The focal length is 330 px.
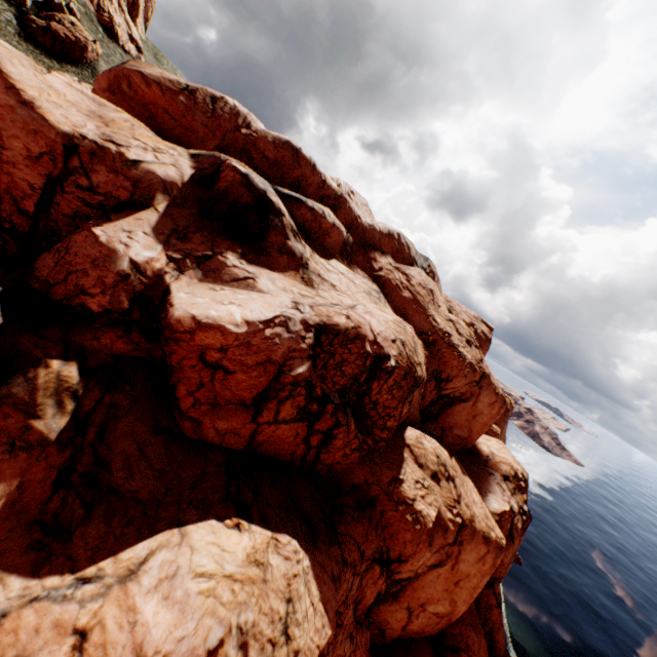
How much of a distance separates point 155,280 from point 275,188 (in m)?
12.0

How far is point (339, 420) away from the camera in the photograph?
1695cm

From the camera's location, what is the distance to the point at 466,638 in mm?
25859

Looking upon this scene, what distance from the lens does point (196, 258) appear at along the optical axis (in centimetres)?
1806

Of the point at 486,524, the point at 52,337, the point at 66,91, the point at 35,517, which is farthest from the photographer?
the point at 486,524

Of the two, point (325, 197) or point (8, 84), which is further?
point (325, 197)

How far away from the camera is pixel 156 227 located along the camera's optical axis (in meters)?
17.5

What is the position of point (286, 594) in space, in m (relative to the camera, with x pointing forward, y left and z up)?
(11.63, 1.47, -9.43)

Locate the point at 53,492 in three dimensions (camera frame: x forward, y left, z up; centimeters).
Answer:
(1110, 928, -553)

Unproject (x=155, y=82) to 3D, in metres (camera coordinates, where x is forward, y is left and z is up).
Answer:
(24.05, 12.66, 18.00)

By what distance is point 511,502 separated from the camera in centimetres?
3384

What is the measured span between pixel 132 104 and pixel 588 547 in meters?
102

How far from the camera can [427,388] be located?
3009 centimetres

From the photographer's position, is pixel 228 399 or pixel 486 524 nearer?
pixel 228 399

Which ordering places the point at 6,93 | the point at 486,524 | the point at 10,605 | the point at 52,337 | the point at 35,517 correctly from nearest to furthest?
the point at 10,605 < the point at 35,517 < the point at 52,337 < the point at 6,93 < the point at 486,524

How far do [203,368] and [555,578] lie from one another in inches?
2614

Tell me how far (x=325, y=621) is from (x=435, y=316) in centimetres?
2500

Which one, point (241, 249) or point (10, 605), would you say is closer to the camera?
point (10, 605)

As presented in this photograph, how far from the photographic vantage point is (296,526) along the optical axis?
46.3 feet

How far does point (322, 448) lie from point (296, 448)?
5.09 ft

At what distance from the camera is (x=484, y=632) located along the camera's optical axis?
2973 centimetres

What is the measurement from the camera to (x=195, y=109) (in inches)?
981

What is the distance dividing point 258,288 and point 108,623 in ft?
46.4
